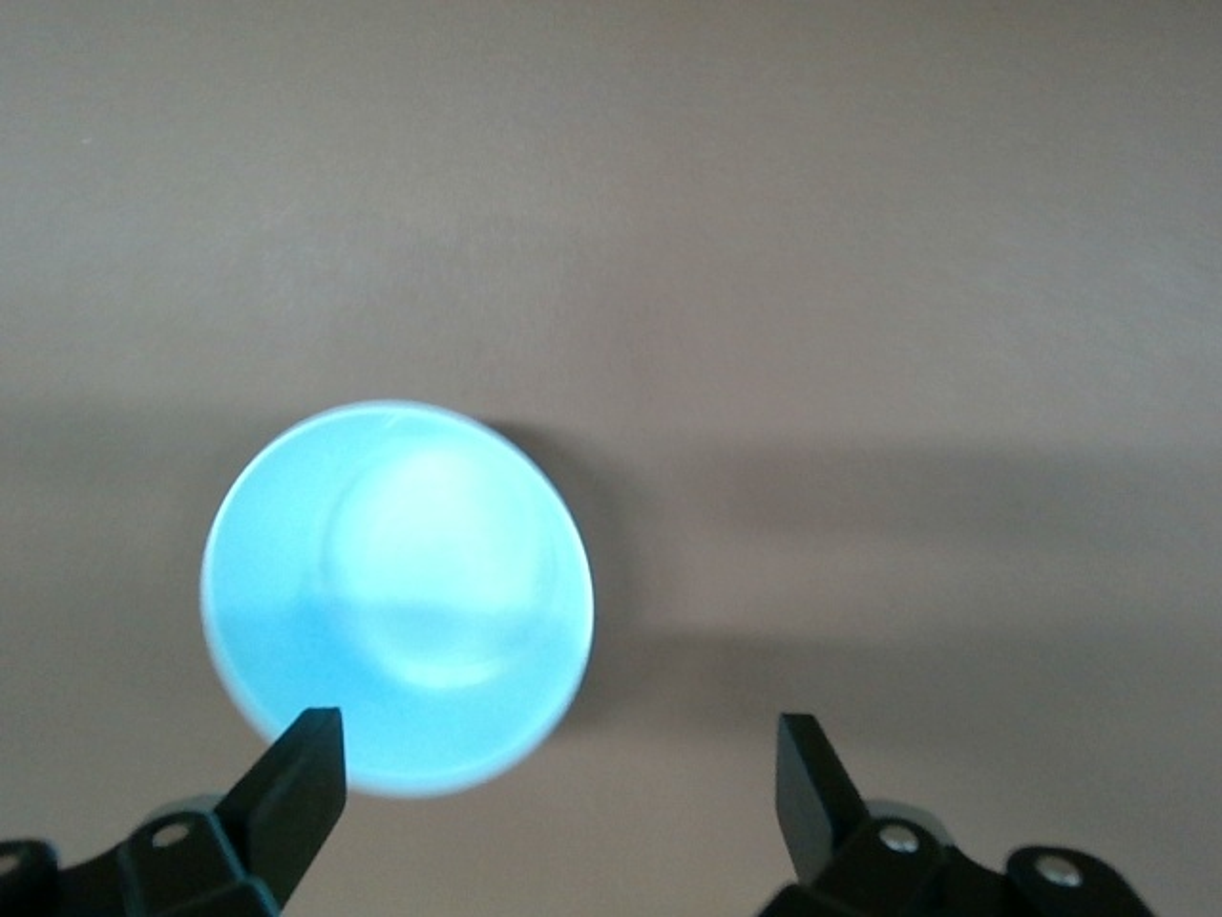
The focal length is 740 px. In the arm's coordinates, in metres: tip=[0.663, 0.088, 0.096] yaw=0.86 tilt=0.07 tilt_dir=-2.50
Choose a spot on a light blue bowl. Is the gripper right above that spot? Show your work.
Light blue bowl: pixel (396, 572)
Spot straight below the gripper: (591, 640)
Gap right in the picture ≈ -0.072 m
Gap up in the picture ≈ 0.011 m
Picture right, in the arm's axes = (cos(yaw), sin(yaw)) = (cos(0.86), sin(0.86)) = (0.652, 0.758)
Picture up, in the arm's axes = (-sin(yaw), cos(yaw)) = (-0.758, 0.652)
Move = gap right × picture right + gap up × picture up = -0.072 × (0.652, 0.758) + 0.011 × (-0.758, 0.652) = (-0.055, -0.047) m
Target = tip + move = (0.663, 0.088) + (-0.055, -0.047) = (0.608, 0.041) m
Distance to move = √((-0.055)² + (-0.047)²) = 0.072 m
Lined up (within 0.02 m)? 0.072 ≥ 0.02, so no
